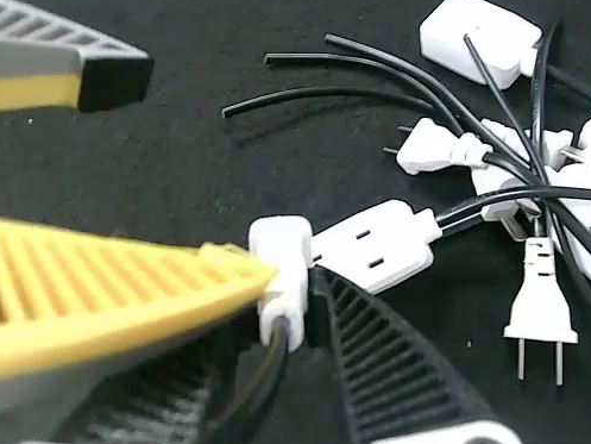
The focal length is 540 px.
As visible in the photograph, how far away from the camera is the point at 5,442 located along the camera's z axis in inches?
9.21

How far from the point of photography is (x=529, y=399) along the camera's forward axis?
195mm

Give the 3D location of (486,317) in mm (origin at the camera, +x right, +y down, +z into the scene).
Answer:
(74, 37, 210)

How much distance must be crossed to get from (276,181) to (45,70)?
154mm

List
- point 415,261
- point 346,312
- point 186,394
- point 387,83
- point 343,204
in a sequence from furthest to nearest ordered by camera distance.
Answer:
point 387,83
point 343,204
point 415,261
point 346,312
point 186,394

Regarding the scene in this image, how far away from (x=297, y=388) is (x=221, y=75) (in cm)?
17.1

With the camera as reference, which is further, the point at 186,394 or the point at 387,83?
the point at 387,83

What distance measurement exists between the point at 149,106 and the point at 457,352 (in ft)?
0.67

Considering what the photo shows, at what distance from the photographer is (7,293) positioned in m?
0.07

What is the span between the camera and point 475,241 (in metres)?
0.22

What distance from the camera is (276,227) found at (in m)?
0.13

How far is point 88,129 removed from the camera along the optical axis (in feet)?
0.99

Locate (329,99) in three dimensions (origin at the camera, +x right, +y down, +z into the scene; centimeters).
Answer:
(1.7, -6.2, 27.2)

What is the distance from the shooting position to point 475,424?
0.08 m

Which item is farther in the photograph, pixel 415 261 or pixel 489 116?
pixel 489 116

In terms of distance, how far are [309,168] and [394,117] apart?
0.157 feet

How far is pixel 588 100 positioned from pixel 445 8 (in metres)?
0.08

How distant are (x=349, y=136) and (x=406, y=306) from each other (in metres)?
0.09

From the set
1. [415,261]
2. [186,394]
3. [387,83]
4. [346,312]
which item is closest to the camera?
[186,394]

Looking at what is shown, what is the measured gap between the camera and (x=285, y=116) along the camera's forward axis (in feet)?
0.90

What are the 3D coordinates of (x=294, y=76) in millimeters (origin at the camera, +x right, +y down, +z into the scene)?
(-1, -77, 283)

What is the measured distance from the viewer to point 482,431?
0.08 m
